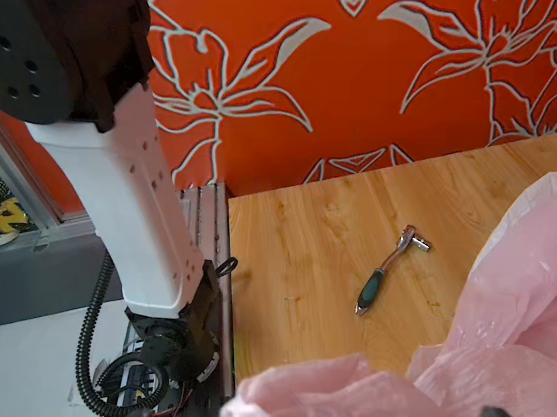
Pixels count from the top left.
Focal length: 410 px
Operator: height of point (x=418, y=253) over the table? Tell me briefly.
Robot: Its height is 0.0 centimetres.
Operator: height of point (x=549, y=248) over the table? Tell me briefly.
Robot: It's 8.6 centimetres up.
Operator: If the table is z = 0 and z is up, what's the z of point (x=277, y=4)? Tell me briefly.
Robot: Its height is 26.6 centimetres.
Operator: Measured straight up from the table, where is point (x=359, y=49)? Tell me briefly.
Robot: Its height is 18.7 centimetres.
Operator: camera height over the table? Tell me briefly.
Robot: It's 45.4 centimetres up.
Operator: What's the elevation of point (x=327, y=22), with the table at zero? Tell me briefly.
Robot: Its height is 23.3 centimetres.
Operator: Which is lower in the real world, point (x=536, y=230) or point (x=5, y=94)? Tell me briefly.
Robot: It's point (x=536, y=230).
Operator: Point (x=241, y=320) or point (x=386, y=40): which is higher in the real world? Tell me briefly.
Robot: It's point (x=386, y=40).
